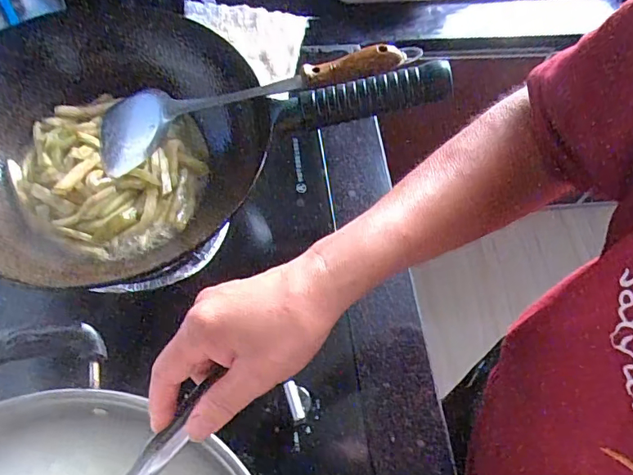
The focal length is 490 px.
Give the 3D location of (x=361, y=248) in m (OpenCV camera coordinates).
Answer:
(0.026, 0.007, 0.282)

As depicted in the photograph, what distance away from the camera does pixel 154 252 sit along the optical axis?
1.602ft

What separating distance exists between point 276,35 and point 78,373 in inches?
23.03

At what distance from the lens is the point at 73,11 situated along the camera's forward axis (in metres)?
0.53

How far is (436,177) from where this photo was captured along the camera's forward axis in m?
0.30

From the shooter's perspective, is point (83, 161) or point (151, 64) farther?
point (151, 64)

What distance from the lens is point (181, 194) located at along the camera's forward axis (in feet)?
1.71

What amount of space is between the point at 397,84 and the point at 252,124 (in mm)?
170

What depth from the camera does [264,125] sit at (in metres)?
0.54

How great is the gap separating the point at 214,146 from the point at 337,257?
1.098ft

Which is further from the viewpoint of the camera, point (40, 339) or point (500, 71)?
point (500, 71)

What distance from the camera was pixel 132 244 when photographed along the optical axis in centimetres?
48.6

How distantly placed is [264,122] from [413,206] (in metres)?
0.29

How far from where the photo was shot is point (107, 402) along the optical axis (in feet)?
1.14

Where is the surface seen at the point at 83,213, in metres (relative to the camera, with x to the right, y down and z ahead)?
(-0.231, -0.024, 0.482)

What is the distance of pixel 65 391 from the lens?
1.132 feet

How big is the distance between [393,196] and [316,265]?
68 millimetres

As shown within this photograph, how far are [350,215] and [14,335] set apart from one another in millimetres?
393

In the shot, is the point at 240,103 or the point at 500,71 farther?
the point at 500,71

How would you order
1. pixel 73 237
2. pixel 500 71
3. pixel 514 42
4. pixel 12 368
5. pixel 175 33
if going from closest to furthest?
pixel 12 368
pixel 73 237
pixel 175 33
pixel 514 42
pixel 500 71

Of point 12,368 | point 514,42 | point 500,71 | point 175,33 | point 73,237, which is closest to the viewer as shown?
point 12,368

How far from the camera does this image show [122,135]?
0.52 meters

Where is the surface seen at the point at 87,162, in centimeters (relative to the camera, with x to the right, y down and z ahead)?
(-23.3, -7.7, 49.7)
